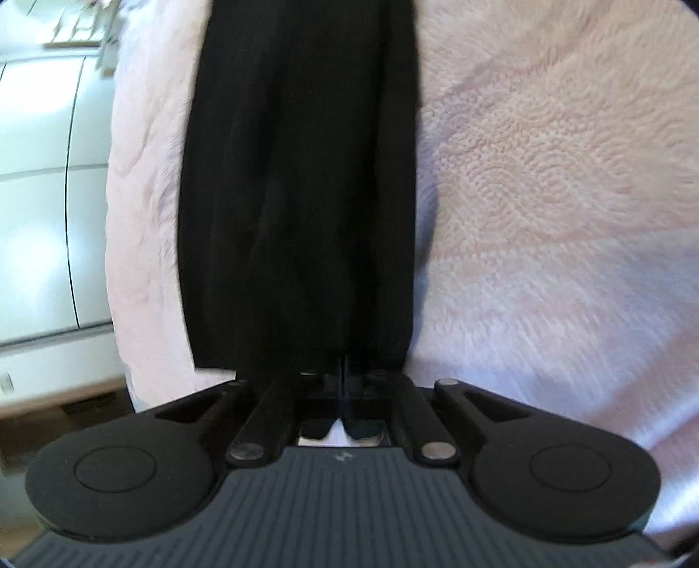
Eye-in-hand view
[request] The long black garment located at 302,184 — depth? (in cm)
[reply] The long black garment located at 302,184 is at a depth of 13.0 cm.
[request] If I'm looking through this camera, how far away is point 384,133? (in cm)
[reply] Measured from the camera, point 384,133 is 11.9 cm away.
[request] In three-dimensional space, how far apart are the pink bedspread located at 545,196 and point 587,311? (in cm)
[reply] A straight line from the pink bedspread located at 545,196 to point 587,311 would be 4.1 cm long.
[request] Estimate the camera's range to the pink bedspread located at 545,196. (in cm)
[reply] The pink bedspread located at 545,196 sits 9.1 cm from the camera.
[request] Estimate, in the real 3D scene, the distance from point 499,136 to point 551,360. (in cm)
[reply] Straight-line distance, point 499,136 to point 551,360: 8.2 cm.
